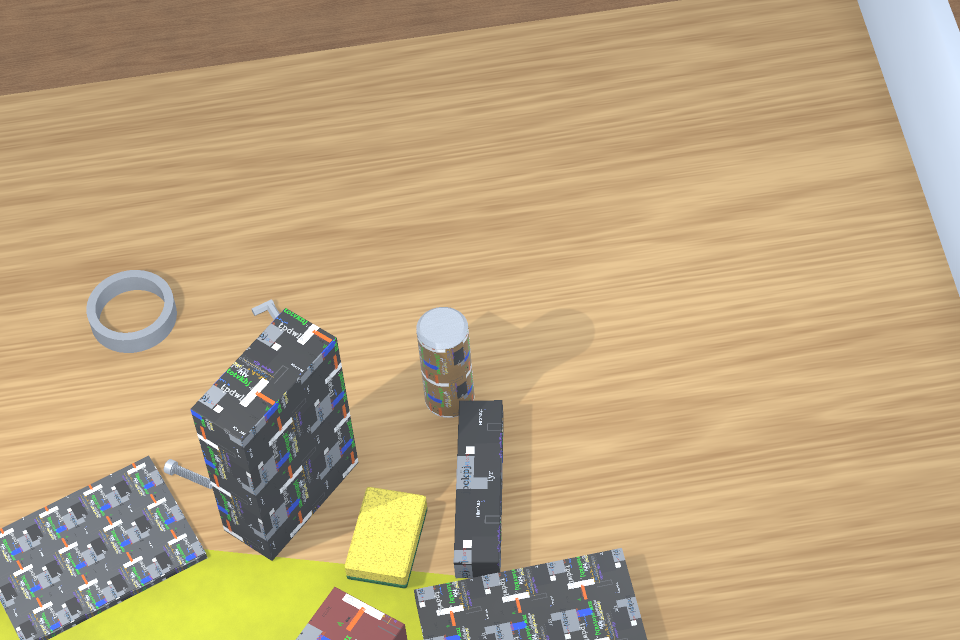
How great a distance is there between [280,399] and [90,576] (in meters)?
0.312

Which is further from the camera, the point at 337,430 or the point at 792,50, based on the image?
the point at 792,50

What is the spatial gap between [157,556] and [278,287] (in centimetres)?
36.2

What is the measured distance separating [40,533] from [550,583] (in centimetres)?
52.8

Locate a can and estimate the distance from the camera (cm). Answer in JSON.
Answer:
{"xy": [445, 360], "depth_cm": 222.7}

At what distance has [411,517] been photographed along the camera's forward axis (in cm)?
221.6

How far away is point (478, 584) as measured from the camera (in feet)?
7.130

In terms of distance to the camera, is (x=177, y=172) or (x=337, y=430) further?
(x=177, y=172)

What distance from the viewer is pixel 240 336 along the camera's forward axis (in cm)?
239.3

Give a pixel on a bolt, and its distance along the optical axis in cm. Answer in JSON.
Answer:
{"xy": [186, 473], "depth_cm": 227.8}

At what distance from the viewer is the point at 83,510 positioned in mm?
2258

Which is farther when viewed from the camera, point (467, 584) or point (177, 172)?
point (177, 172)

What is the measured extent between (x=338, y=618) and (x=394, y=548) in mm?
232

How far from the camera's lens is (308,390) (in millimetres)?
2107

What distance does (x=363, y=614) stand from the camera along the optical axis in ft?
6.469

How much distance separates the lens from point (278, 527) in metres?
2.197

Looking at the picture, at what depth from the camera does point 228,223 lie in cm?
248.7

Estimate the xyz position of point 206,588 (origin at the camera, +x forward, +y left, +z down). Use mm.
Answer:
(2208, 276, 271)

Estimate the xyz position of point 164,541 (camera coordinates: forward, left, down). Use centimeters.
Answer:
(223.1, 32.2, 22.6)
